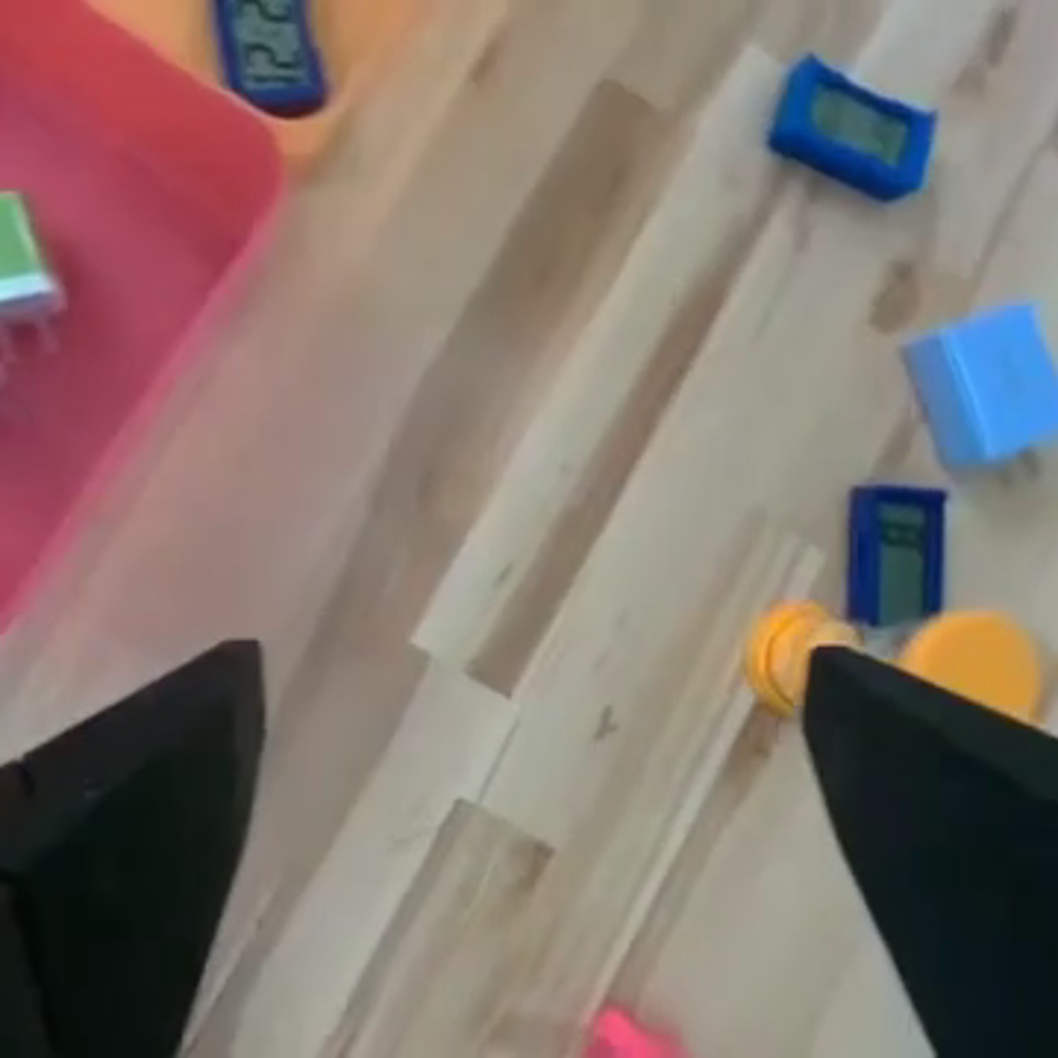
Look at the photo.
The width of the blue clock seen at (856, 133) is 38 mm.
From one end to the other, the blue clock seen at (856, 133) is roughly 65 mm.
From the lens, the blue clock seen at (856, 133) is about 378 mm away.
